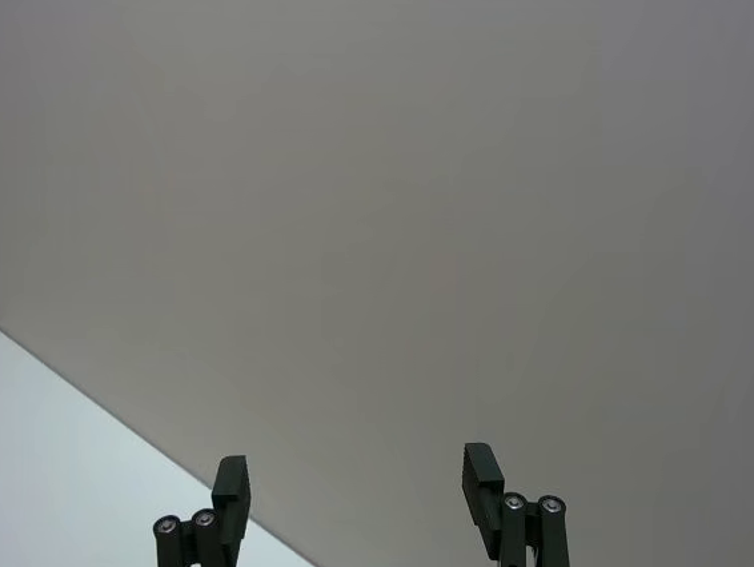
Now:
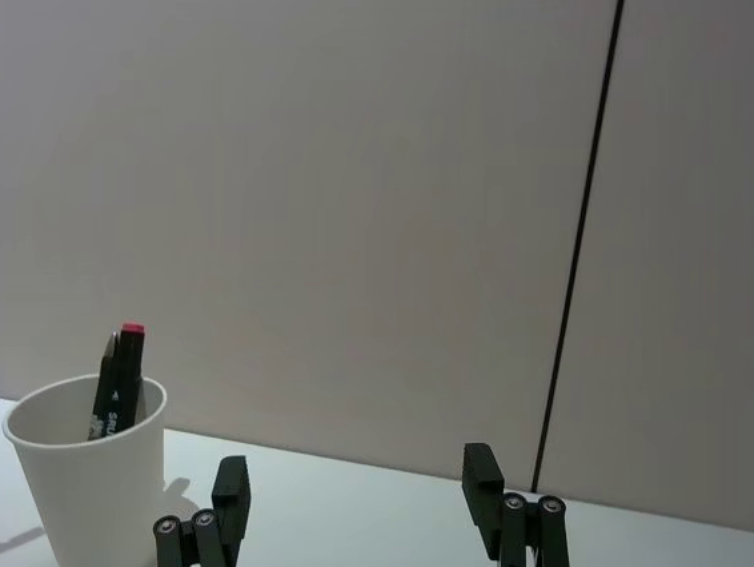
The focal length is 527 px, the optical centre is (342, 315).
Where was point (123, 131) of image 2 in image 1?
[423, 273]
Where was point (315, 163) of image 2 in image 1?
[749, 431]
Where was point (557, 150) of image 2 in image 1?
out of view
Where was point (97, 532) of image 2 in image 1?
out of view
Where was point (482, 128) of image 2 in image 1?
out of view
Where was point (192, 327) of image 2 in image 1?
[443, 528]
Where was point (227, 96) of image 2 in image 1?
[614, 282]
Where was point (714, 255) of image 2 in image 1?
out of view
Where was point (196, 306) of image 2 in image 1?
[457, 509]
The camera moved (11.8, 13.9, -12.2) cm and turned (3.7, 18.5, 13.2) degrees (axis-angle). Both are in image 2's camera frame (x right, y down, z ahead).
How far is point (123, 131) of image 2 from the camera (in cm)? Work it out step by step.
Same point in image 1: (423, 273)
Lens distortion: small
With the camera's turn undone = (423, 273) rotated by (-3.7, -18.5, -13.2) degrees = (245, 309)
Shift in y = 309 - 131 = 178 px
Pixels from centre = 309 - 315 = -6 px
Depth = (focal length * move down - pixels from centre * move ahead) / shift = (527 * 13.9 - (-6) * (-12.2)) / 178 = (7325.3 - 73.2) / 178 = 7252.1 / 178 = 40.7 cm
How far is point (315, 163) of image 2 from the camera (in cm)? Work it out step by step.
Same point in image 1: (749, 431)
Lens distortion: small
With the camera's turn undone = (749, 431) rotated by (-3.7, -18.5, -13.2) degrees = (545, 381)
Shift in x = 545 - 315 = 230 px
Pixels from centre = 545 - 342 = 203 px
Depth = (focal length * move right - pixels from centre * move ahead) / shift = (527 * 11.8 - 203 * (-12.2)) / 230 = (6218.6 - (-2476.6)) / 230 = 8695.2 / 230 = 37.8 cm
